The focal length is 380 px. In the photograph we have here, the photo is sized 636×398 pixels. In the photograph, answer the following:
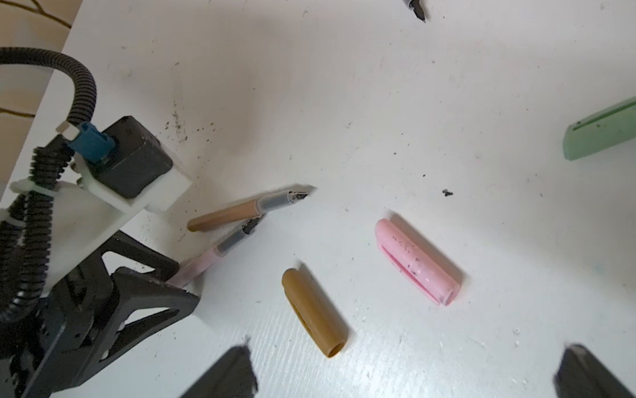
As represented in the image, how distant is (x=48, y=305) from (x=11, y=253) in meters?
0.036

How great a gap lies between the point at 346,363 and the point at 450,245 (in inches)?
3.62

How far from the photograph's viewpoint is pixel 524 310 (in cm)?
17.8

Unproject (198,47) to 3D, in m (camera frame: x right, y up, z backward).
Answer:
(-0.113, 0.141, -0.395)

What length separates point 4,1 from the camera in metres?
0.618

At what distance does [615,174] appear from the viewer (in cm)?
15.7

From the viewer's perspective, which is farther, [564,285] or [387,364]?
[387,364]

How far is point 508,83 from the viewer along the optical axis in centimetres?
19.5

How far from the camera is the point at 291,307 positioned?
0.274 m

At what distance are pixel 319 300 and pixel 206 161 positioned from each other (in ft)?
0.542

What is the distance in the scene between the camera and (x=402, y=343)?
218 mm

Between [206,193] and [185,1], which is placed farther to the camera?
[185,1]

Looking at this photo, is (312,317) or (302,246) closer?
(312,317)

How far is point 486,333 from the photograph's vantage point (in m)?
0.189

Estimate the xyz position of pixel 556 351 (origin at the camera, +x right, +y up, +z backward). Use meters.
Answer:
(0.112, -0.067, -0.167)

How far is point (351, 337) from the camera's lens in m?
0.241

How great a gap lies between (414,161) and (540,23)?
0.342 ft
